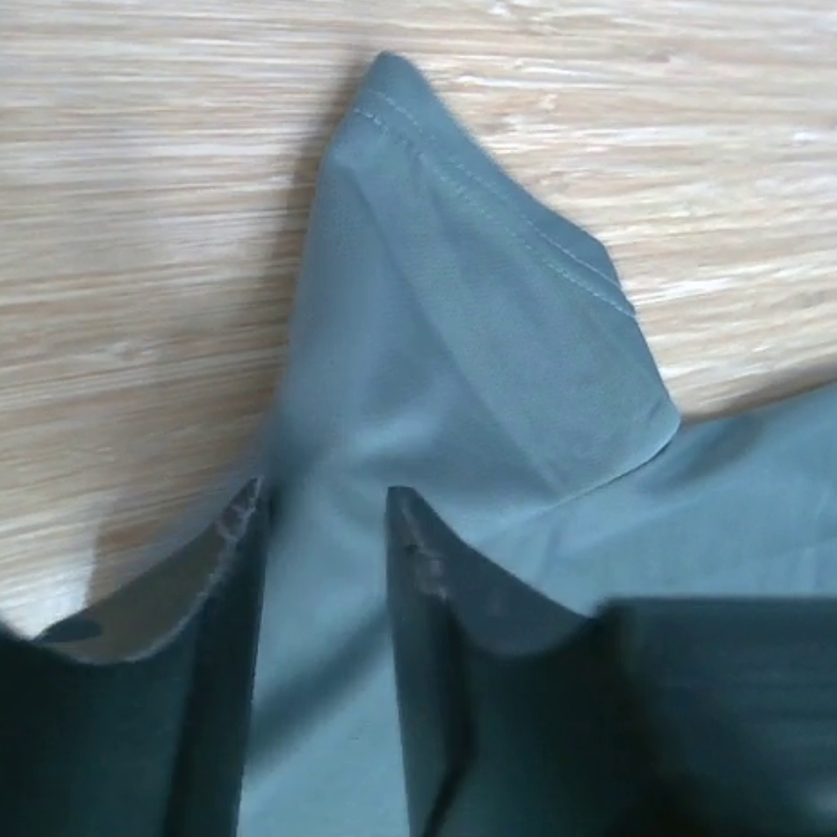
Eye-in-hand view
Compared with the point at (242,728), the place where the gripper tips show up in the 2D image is higher.
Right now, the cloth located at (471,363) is 7.6 cm from the gripper tips.
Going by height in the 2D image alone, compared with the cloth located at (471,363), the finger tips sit lower.
